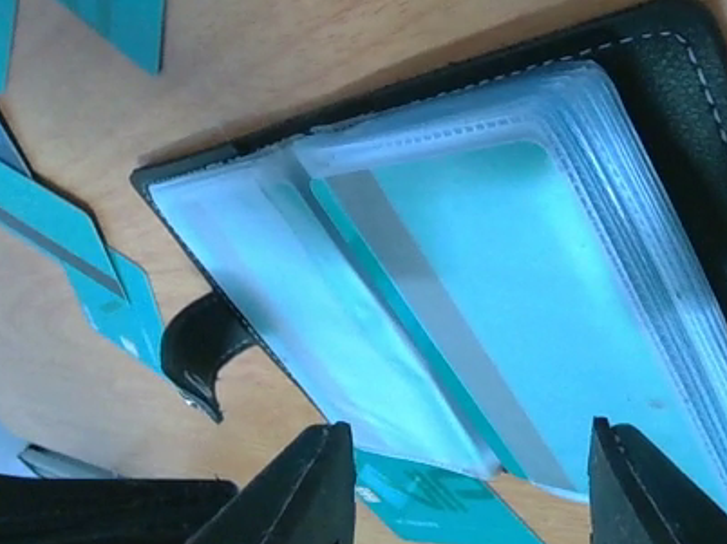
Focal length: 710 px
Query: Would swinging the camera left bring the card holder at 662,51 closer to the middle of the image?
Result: No.
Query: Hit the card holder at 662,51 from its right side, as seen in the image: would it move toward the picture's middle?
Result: Yes.
